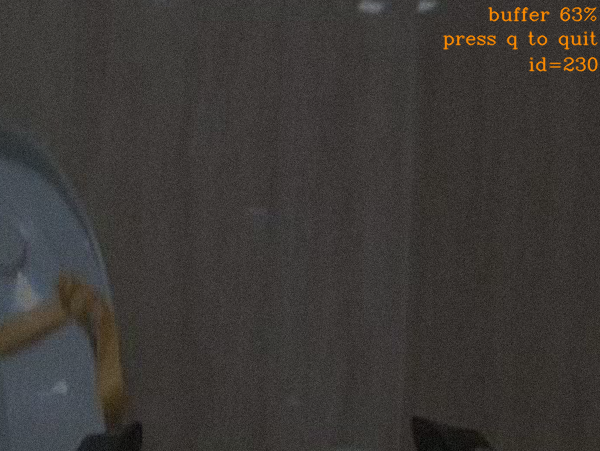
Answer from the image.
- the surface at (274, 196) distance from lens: 714 millimetres
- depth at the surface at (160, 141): 704 millimetres
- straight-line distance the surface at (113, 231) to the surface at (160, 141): 104 millimetres
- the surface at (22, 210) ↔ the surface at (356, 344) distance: 422 millimetres
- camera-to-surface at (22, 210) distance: 437 millimetres
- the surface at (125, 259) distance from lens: 697 millimetres
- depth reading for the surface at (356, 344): 713 millimetres
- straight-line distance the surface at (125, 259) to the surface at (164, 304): 65 millimetres
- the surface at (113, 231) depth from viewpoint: 696 millimetres
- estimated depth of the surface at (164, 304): 699 millimetres
